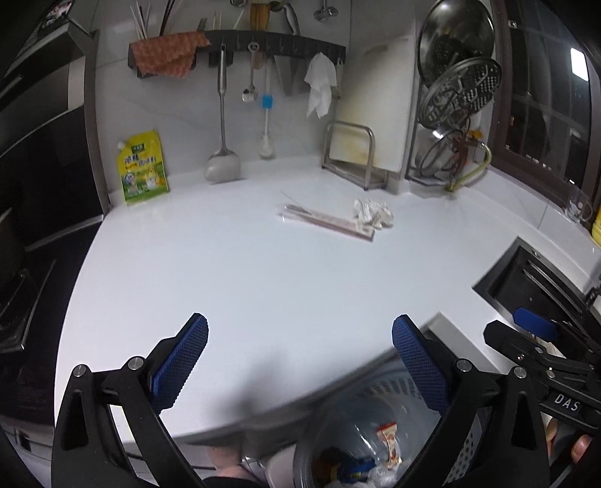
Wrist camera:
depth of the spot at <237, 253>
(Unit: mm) I'd estimate 333 mm.
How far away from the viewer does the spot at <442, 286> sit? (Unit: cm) It's about 29.1 cm away.
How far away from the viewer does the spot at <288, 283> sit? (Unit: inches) That's 11.3 in.
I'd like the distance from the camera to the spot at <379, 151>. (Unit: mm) The spot at <379, 151> sits about 510 mm away.
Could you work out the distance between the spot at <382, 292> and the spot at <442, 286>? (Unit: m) Approximately 0.104 m.
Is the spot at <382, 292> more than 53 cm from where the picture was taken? No.
